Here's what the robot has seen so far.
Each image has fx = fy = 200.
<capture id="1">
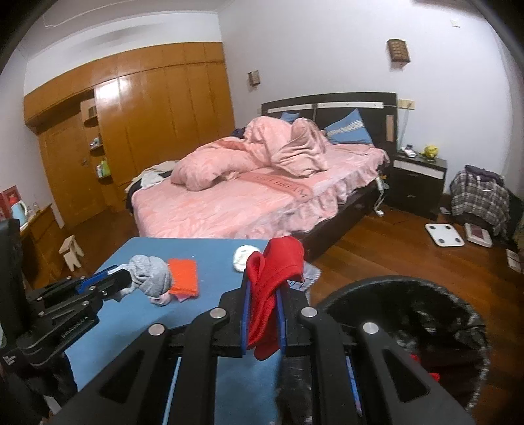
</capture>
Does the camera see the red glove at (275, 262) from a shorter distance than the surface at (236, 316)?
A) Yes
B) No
B)
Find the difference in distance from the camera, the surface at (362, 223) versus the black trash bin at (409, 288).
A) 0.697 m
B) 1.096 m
B)
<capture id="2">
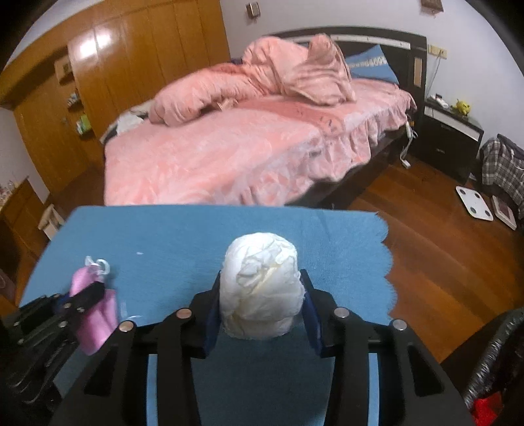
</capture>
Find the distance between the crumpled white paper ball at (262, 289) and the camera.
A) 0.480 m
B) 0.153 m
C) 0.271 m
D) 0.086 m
D)
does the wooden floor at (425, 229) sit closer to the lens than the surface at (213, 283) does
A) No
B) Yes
A)
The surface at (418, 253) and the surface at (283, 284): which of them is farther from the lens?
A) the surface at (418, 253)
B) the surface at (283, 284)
A)
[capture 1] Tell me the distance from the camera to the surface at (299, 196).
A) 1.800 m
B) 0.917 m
B)
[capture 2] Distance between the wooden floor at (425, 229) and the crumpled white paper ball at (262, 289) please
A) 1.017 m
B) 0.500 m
A)
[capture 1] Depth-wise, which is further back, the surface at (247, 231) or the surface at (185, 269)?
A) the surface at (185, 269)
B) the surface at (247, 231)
B)
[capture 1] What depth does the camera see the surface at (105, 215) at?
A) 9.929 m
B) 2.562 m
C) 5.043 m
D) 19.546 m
B)
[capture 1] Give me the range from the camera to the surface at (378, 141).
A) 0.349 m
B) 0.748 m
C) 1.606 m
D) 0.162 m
C)
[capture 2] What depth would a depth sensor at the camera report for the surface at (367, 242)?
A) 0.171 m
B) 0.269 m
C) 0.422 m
A)
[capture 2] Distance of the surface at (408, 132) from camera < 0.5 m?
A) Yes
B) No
B)
